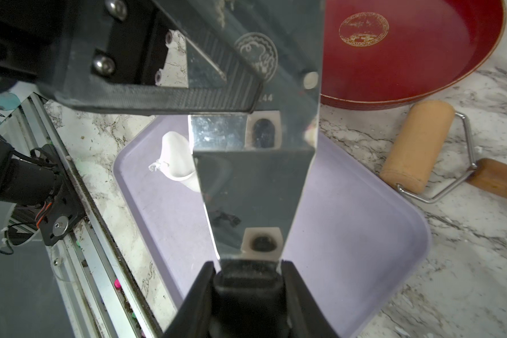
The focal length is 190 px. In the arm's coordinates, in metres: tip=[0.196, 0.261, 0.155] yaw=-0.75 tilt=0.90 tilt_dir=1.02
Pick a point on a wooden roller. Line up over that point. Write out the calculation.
Wooden roller: at (415, 144)
Going straight down, the gripper lands at: (244, 275)
Error right in the image ≈ 0.156 m
Error up in the image ≈ 0.108 m
Image right, in the arm's axes = (cos(yaw), sin(yaw)) = (cos(-0.75), sin(-0.75)) = (0.732, -0.682)
Image up, in the arm's axes = (-sin(yaw), cos(yaw)) = (0.682, 0.732)
Move = error right × image right + error up × image up = 0.156 × (0.732, -0.682) + 0.108 × (0.682, 0.732) = (0.188, -0.027) m
New position = tip + move = (0.196, 0.261) + (0.188, -0.027) = (0.384, 0.234) m
Distance to move = √(0.188² + (-0.027)²) = 0.190 m
Lined up before moving (within 0.02 m)? 0.190 ≥ 0.02, so no
